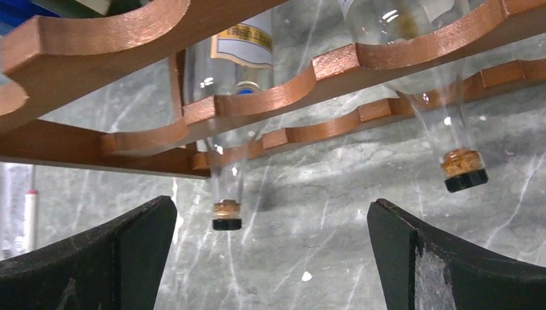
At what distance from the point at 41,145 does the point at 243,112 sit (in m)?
0.139

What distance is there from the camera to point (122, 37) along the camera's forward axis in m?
0.140

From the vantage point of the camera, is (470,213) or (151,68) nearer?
(470,213)

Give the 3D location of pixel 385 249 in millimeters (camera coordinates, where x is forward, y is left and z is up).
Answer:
(124, -41, -34)

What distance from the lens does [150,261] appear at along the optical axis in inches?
4.91

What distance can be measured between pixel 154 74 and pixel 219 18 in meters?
0.373

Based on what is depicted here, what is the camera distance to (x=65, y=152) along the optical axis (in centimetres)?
25.3

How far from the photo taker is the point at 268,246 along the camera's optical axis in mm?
366

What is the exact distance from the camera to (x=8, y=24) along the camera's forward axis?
0.456 metres

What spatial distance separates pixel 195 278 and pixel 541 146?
1.201ft

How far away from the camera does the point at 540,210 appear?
26.2cm

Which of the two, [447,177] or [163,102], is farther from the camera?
[163,102]

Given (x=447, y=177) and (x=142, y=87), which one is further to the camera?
(x=142, y=87)

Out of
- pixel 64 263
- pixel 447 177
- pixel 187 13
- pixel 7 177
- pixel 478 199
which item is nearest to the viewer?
pixel 64 263

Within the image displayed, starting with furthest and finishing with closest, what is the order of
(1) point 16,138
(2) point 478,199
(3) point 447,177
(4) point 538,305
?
(2) point 478,199 > (3) point 447,177 > (1) point 16,138 > (4) point 538,305

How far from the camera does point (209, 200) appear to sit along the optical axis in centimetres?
40.8

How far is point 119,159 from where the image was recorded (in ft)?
0.961

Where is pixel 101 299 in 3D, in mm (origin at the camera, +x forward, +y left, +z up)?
(92, 46, -38)

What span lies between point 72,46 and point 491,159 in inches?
11.81

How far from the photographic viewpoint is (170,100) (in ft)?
1.494

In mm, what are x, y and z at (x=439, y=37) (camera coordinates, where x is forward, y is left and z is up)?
(186, -90, 63)

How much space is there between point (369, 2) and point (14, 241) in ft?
2.099

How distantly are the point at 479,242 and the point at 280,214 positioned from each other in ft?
0.607
